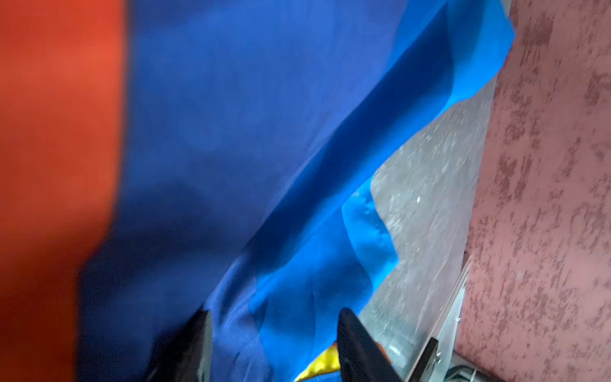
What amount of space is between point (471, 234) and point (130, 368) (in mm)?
658

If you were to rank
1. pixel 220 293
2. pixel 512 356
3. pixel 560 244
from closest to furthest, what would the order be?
pixel 220 293, pixel 560 244, pixel 512 356

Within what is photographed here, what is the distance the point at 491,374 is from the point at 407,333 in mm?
522

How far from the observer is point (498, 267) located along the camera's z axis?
601 mm

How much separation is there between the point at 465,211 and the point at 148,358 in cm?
48.8

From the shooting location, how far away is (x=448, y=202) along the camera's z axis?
36.7 cm

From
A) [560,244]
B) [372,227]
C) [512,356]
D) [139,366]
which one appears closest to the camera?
[139,366]

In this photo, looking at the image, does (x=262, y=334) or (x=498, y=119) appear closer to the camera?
(x=262, y=334)

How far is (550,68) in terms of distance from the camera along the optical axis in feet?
1.426

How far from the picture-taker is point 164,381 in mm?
64

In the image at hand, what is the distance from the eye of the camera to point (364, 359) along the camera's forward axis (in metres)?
0.076

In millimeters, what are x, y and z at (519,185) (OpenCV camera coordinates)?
(367, -12, 519)

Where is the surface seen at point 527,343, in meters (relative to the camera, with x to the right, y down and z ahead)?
(0.440, 0.284, 0.625)

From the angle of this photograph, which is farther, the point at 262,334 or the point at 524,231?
the point at 524,231

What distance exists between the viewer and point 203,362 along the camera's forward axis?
8.3 centimetres

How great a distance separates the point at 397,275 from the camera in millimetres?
273

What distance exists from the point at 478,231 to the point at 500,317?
0.187 metres

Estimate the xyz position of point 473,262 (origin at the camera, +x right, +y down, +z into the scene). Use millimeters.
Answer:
(347, 137, 628)

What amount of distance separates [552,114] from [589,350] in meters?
0.402

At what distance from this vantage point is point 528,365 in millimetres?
642

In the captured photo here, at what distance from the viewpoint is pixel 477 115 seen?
382mm

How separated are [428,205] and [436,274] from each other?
0.159 metres

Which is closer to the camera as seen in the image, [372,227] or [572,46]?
[372,227]
